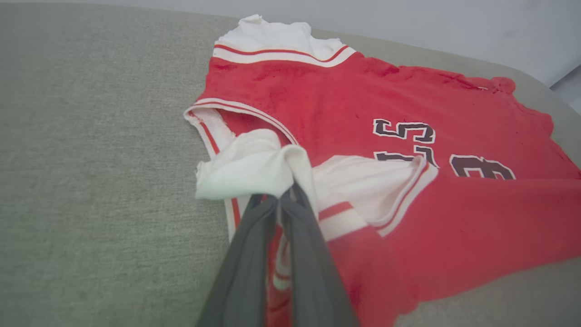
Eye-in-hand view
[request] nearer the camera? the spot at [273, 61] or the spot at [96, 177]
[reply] The spot at [96, 177]
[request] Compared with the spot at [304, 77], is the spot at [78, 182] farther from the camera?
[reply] Nope
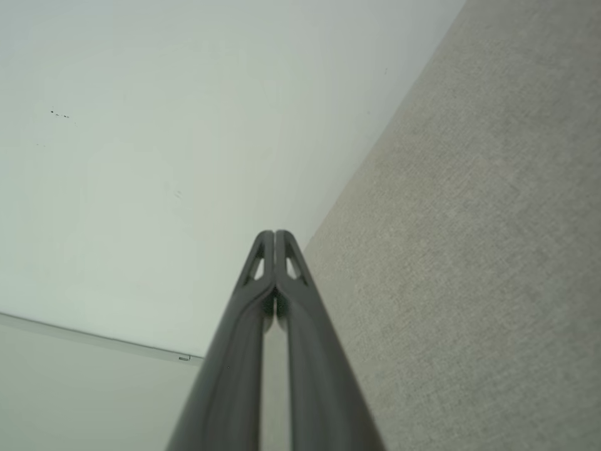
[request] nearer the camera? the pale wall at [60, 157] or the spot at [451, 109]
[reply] The spot at [451, 109]
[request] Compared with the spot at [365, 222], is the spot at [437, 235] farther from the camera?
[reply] Nope
